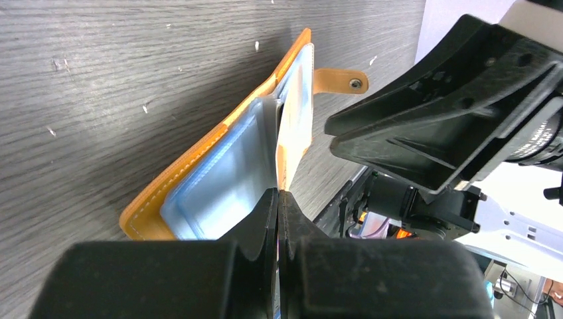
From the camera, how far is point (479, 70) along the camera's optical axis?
0.185 m

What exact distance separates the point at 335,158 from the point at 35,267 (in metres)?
0.281

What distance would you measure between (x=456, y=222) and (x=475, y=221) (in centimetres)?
2.5

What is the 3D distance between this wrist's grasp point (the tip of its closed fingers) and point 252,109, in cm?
4.5

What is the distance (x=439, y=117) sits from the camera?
0.547ft

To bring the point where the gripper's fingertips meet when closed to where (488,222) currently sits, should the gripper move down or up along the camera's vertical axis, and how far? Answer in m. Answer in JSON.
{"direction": "down", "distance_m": 0.061}

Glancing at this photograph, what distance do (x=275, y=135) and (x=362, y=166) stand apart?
0.325 metres

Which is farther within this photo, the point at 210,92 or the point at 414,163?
the point at 414,163

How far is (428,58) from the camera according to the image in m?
0.198

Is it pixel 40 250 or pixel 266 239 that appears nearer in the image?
pixel 266 239

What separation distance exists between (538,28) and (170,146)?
0.219 metres

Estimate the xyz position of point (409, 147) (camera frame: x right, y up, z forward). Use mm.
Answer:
(82, 8, 184)

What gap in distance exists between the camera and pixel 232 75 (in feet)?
0.527

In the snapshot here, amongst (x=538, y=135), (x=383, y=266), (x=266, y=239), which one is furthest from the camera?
(x=538, y=135)

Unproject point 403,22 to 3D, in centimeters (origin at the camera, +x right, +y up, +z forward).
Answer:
(18.7, 21.1, 43.8)

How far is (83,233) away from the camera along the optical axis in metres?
0.113

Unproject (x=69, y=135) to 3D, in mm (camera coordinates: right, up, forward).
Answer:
(-75, 9, 100)

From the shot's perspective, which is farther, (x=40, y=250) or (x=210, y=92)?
(x=210, y=92)

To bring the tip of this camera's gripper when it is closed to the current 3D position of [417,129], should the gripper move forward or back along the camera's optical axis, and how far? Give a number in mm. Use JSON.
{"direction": "forward", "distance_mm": 30}

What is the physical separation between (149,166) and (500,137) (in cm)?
19.4

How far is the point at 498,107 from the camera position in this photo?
16.3 cm

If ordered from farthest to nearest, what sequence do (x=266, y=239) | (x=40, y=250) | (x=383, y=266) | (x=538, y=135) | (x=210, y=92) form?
(x=538, y=135) > (x=210, y=92) > (x=40, y=250) > (x=266, y=239) > (x=383, y=266)

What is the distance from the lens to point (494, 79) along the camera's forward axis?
6.14 inches

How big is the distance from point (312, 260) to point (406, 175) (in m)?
0.184

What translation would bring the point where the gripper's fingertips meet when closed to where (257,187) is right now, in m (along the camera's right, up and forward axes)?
(-0.010, 0.004, 0.006)

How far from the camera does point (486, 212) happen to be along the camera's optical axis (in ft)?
1.215

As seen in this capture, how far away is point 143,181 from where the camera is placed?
0.129 m
